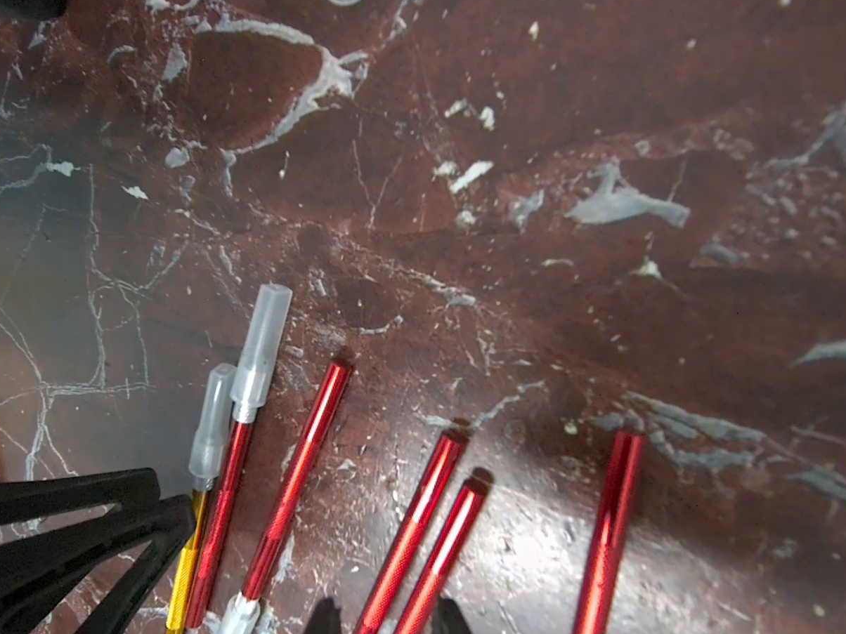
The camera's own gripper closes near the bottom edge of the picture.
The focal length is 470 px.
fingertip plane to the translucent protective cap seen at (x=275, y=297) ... 0.093 metres
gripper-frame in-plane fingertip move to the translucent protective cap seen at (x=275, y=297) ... left: 0.038 metres, up: 0.031 metres
